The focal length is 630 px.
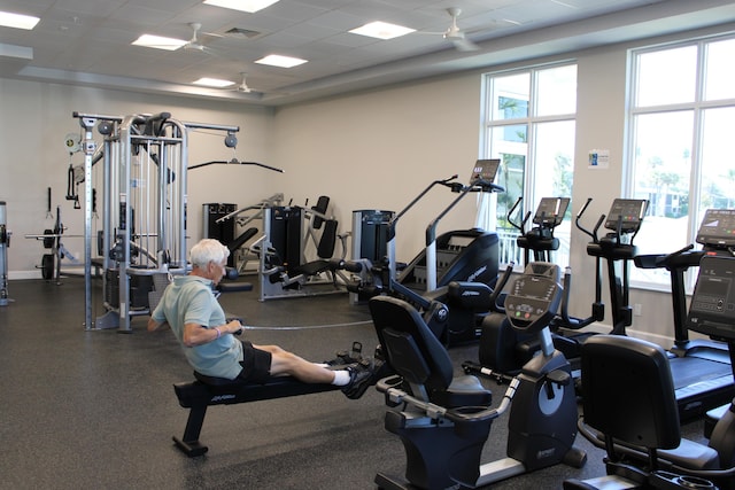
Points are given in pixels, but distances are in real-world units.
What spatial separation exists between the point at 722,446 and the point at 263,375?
2.19m

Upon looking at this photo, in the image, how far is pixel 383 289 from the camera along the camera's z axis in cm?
554

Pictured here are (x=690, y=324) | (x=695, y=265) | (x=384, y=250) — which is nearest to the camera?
(x=690, y=324)

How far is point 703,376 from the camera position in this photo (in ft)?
14.2

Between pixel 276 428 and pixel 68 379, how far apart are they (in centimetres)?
186

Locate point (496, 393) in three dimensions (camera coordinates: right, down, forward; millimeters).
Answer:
(907, 1040, 4418)

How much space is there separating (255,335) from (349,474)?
325 cm

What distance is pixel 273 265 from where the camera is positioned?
857 cm

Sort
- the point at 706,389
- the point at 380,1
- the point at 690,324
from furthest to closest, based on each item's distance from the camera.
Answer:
the point at 380,1 > the point at 706,389 > the point at 690,324

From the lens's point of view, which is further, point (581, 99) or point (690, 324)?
point (581, 99)

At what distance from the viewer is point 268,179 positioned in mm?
11898

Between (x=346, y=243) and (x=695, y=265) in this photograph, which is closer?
(x=695, y=265)

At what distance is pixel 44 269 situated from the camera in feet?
30.9

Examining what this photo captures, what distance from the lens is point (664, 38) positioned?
234 inches

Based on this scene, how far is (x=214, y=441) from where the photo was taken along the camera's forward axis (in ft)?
11.5

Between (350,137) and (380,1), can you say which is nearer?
(380,1)

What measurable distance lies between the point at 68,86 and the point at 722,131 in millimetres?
9086

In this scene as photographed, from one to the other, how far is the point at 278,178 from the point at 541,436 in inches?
366

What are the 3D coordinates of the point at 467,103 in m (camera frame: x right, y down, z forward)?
(1.26, -1.77, 7.87)

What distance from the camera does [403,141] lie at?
8852mm

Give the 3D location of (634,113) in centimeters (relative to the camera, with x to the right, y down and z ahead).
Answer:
(265, -131, 624)

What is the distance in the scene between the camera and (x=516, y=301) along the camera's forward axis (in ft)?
9.65

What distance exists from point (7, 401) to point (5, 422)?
427 mm
